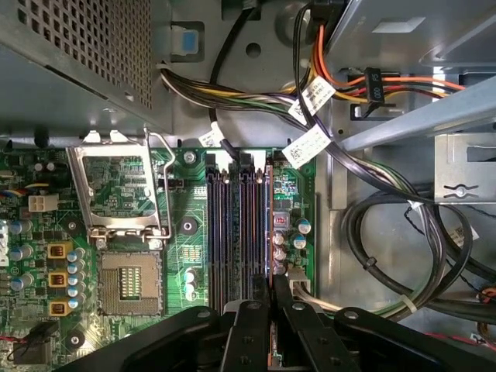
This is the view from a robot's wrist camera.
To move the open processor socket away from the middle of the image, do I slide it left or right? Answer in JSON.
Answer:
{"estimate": "left"}
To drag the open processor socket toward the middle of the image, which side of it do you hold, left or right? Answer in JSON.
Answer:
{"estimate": "right"}
